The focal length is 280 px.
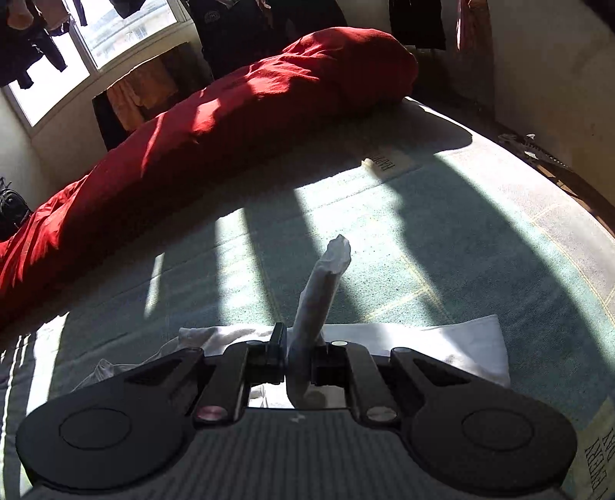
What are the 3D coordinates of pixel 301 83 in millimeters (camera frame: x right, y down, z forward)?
(9, -361, 491)

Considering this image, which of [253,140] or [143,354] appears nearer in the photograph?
[143,354]

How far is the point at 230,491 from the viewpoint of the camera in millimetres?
37

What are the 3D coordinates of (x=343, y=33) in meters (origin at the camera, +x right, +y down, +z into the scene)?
(0.105, -0.524, 0.488)

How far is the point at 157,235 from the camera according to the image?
1.698 ft

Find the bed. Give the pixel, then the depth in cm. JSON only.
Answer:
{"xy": [442, 246], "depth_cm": 30.0}

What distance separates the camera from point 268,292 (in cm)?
33.4

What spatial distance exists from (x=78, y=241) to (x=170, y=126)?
0.352 m

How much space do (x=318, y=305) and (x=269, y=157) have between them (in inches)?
20.45

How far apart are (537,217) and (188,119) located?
67.8 centimetres

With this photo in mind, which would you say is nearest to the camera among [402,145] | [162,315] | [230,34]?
[162,315]

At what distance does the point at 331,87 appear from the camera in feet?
1.653

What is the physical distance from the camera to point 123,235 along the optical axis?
1.806 ft

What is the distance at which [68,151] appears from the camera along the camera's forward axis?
63.88 inches

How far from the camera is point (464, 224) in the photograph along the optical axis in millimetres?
309

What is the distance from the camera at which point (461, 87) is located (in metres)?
1.343

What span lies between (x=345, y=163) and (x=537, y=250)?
1.093 feet

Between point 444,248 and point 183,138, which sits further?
point 183,138
